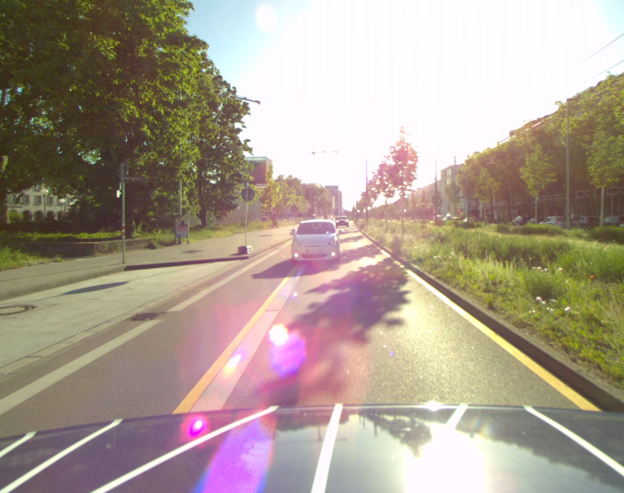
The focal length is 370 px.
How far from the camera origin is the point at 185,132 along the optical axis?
19.5m

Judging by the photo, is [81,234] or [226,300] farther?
[81,234]

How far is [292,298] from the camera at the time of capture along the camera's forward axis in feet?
26.0

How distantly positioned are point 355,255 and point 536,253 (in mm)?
7088

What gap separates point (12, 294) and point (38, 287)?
25.6 inches

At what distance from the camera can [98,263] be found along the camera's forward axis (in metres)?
13.1

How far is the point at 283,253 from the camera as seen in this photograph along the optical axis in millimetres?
17576

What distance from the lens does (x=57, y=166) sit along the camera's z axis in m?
14.0

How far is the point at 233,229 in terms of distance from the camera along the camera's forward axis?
124 ft

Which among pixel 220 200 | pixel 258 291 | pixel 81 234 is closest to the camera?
pixel 258 291

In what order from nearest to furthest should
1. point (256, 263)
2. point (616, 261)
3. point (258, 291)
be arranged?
point (616, 261) < point (258, 291) < point (256, 263)

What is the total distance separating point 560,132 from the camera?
145 feet

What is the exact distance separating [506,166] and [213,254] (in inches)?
2360

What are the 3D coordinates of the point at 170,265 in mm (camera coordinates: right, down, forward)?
(-4767, 599, 13108)

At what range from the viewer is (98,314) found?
7390 millimetres

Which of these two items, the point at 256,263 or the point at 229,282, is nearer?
the point at 229,282

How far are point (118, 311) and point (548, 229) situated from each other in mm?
22810

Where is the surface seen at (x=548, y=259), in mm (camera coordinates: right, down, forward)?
(6253, 334, 9293)

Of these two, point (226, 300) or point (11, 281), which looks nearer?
point (226, 300)

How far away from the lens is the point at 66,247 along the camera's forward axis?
14038 millimetres

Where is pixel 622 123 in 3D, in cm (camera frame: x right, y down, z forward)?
(2446, -962, 2644)

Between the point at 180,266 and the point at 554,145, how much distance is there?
50515 millimetres

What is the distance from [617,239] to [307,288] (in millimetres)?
15319
